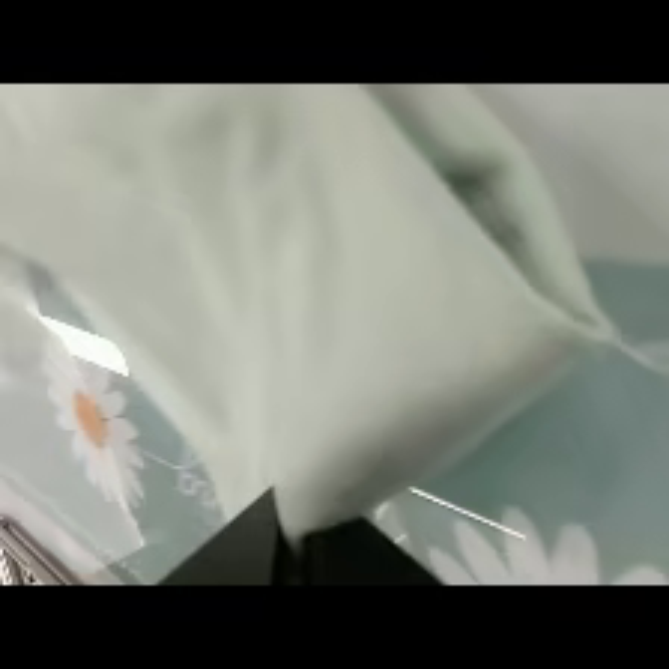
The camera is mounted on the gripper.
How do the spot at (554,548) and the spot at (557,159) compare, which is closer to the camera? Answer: The spot at (557,159)
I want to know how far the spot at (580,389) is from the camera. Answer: 17.6 cm
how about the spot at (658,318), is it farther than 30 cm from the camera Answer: No
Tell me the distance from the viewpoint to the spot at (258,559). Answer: 14.2 cm
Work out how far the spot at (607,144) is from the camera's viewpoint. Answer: 14.7 cm
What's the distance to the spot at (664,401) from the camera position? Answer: 15.9 cm
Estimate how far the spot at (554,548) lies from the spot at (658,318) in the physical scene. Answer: 7.7 cm
